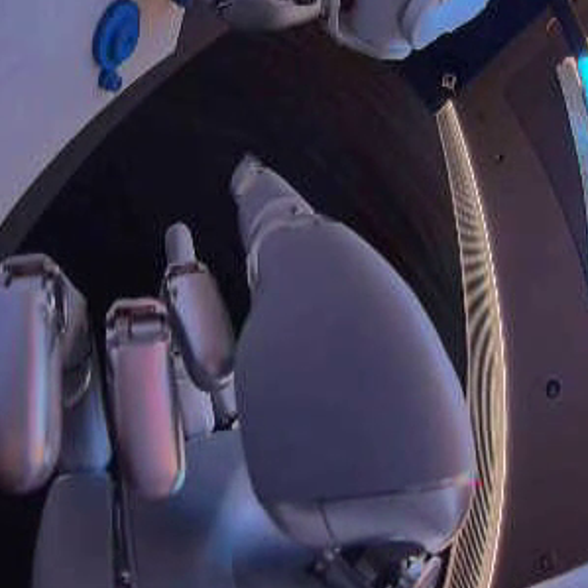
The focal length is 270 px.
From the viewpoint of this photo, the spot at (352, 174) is 110.6 centimetres away.
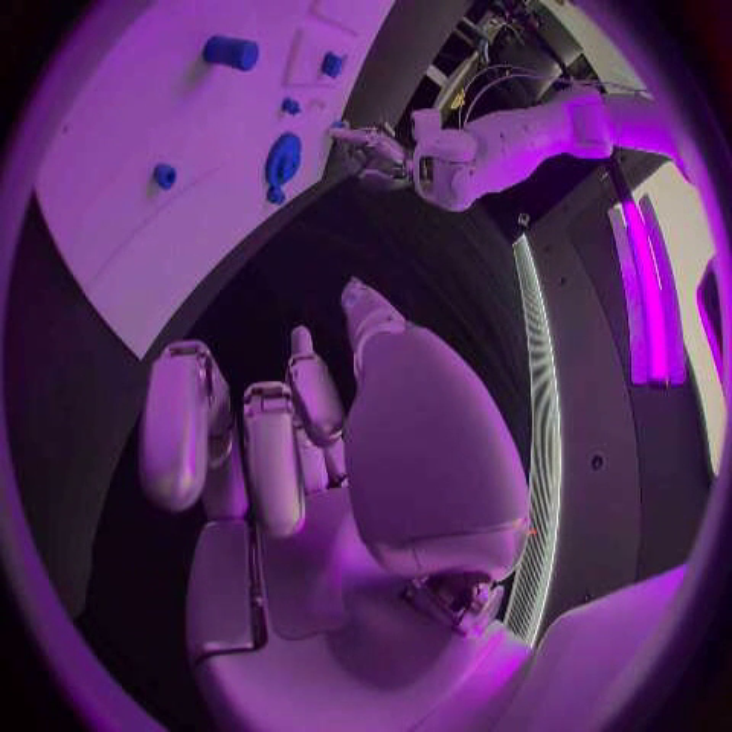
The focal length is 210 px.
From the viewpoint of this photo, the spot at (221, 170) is 13.7 centimetres away.
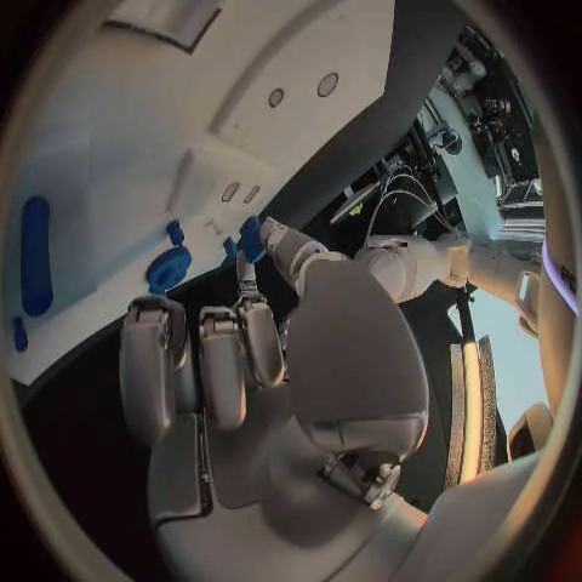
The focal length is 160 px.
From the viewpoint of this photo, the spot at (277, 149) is 14.1 centimetres away.
